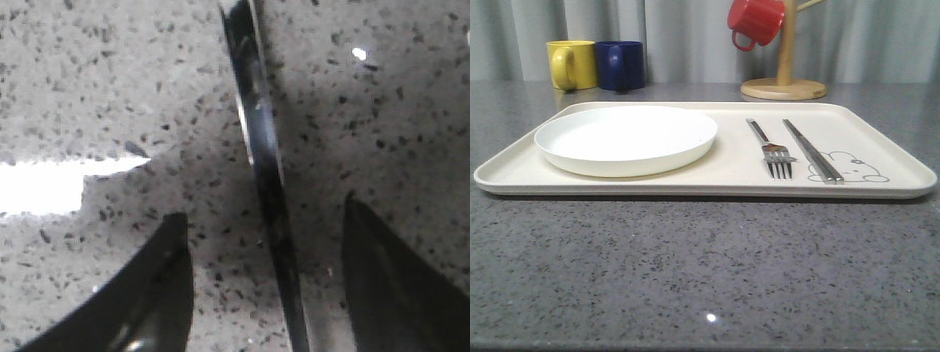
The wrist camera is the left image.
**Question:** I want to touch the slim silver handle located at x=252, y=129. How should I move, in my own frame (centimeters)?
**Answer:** 0 cm left, 2 cm up, 2 cm forward

